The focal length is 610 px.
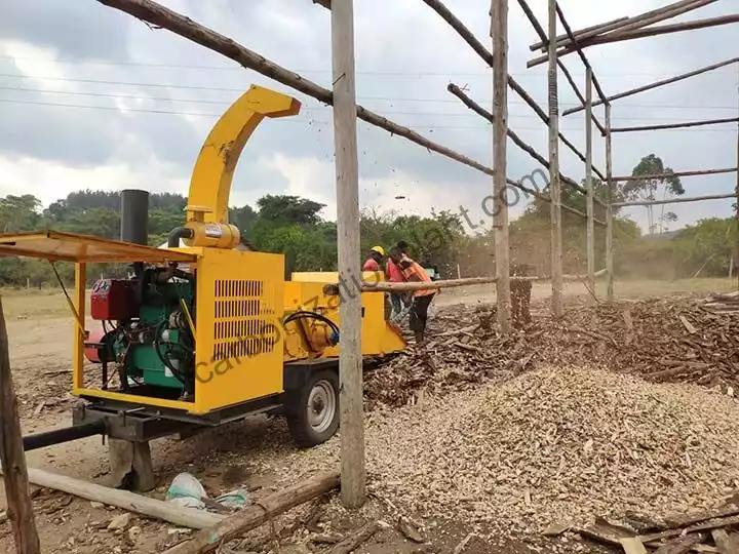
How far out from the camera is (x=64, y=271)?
725cm

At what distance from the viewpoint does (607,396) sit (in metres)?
4.42

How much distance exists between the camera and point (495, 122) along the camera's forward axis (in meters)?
7.09

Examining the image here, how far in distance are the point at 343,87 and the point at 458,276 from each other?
14.0 metres

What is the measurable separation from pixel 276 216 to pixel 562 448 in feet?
101

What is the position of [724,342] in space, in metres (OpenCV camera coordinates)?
(4.28, 0.79, 7.38)

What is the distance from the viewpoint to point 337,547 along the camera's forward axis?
3.08 meters

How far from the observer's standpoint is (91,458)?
5.03 metres

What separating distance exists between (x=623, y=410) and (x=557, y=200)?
4981 mm

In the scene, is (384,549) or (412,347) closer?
(384,549)

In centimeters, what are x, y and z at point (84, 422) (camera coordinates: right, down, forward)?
(-191, 97, 410)

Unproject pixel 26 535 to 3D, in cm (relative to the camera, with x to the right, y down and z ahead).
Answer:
(-129, 97, 230)

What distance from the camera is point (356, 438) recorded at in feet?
12.0

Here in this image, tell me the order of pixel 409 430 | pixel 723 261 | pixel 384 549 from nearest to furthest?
pixel 384 549 < pixel 409 430 < pixel 723 261

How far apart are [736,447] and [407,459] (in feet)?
7.53

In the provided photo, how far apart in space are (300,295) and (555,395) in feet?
7.52

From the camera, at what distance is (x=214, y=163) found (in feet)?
14.5

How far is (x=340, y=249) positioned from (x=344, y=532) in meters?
1.59

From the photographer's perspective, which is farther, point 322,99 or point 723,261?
point 723,261

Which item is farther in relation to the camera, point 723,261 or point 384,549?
point 723,261

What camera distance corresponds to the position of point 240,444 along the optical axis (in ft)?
17.1

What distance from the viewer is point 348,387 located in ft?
11.9

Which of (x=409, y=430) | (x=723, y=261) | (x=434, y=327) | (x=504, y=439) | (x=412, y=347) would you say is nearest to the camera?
(x=504, y=439)
